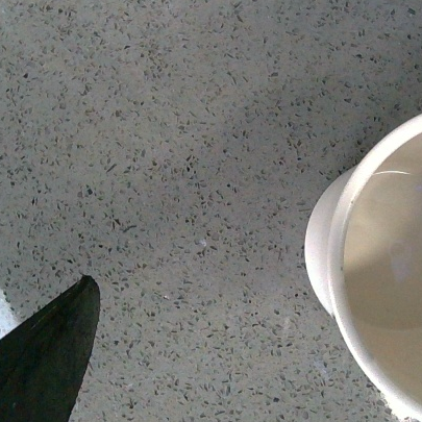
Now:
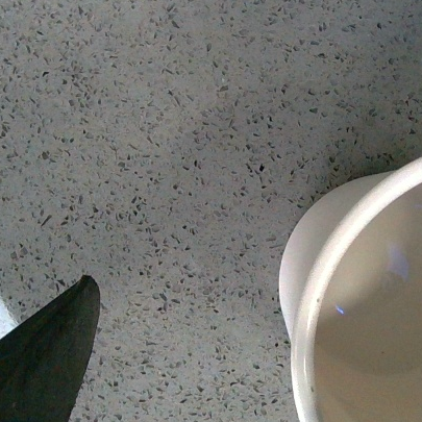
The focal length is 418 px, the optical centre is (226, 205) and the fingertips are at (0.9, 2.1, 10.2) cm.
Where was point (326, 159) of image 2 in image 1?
[354, 142]
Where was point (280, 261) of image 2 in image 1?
[307, 223]
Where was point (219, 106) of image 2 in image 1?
[269, 88]
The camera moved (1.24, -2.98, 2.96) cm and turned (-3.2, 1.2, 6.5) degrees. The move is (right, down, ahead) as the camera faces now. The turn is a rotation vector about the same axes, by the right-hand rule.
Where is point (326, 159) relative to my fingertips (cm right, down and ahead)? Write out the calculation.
Match in image 1: (354, 142)
Lens distortion: small
With the camera's turn undone = (354, 142) rotated by (3.2, -1.2, -6.5) degrees = (337, 105)
Parallax in y = 105 − 159 = -54 px
Pixels from centre = 105 − 205 = -100 px
Depth = (focal length × move down − pixels from centre × move ahead) / parallax = (418 × (-2.98) − (-100) × 2.96) / (-54) = (-1245.64 − (-296)) / (-54) = -949.64 / (-54) = 17.6 cm
Right of the camera = (x − centre x) × depth / focal length = (326 − 226) × 17.6 / 418 = 4.2 cm
Down from the camera = (y − centre y) × depth / focal length = (159 − 205) × 17.6 / 418 = -1.9 cm
From the fingertips = (right, down, depth) − fingertips = (4.2, -1.9, 17.6) − (0.9, 2.1, 10.2) = (3.3, -4.0, 7.4) cm
Is that point where the fingertips would close? no
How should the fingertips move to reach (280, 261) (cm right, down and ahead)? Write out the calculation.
Match in image 1: (307, 223)
Lens distortion: small
With the camera's turn undone = (307, 223) rotated by (3.2, -1.2, -6.5) degrees = (298, 191)
Parallax in y = 191 − 261 = -70 px
Pixels from centre = 191 − 205 = -14 px
Depth = (focal length × move down − pixels from centre × move ahead) / parallax = (418 × (-2.98) − (-14) × 2.96) / (-70) = (-1245.64 − (-41.44)) / (-70) = -1204.2 / (-70) = 17.2 cm
Right of the camera = (x − centre x) × depth / focal length = (280 − 226) × 17.2 / 418 = 2.2 cm
Down from the camera = (y − centre y) × depth / focal length = (261 − 205) × 17.2 / 418 = 2.3 cm
From the fingertips = (right, down, depth) − fingertips = (2.2, 2.3, 17.2) − (0.9, 2.1, 10.2) = (1.3, 0.2, 7.0) cm
Is that point where the fingertips would close? no
